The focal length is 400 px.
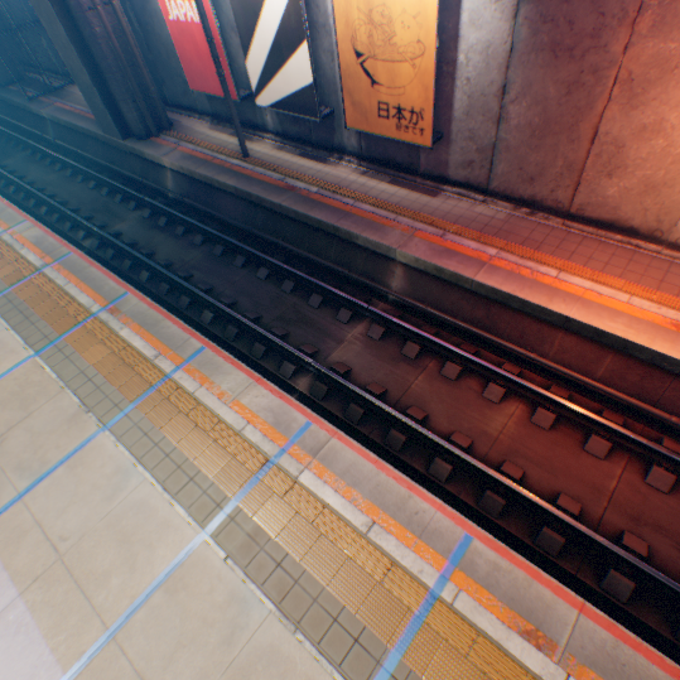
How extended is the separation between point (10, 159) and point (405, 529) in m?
24.1

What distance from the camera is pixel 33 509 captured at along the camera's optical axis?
649 cm

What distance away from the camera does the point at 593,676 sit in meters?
4.26

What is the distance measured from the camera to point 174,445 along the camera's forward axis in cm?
695

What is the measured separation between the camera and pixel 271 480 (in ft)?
20.6

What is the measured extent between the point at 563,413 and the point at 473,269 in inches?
138

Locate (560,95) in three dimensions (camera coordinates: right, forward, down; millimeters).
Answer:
(4298, 8037, -4727)

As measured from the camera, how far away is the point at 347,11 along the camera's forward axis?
916 centimetres

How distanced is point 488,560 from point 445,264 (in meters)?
6.11

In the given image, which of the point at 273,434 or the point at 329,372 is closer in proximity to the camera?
the point at 273,434

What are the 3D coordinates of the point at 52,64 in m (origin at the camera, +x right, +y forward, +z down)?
(-15.04, 22.44, -14.32)

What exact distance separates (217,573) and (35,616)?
2528 millimetres

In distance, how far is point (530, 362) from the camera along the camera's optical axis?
8.61m

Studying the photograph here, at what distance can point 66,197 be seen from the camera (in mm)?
16434

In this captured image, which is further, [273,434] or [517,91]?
[517,91]

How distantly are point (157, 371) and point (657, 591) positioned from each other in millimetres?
9231

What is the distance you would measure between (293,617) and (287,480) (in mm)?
1860

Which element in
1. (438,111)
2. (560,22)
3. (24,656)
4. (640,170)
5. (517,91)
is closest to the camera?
(24,656)

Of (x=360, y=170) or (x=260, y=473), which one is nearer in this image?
(x=260, y=473)

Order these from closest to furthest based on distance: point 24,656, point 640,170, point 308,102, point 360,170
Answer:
point 24,656 → point 640,170 → point 308,102 → point 360,170

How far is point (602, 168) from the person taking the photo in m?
8.30

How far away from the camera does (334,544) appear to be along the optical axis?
5.53 metres

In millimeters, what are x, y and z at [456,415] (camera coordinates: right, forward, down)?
(2336, 7969, 1536)
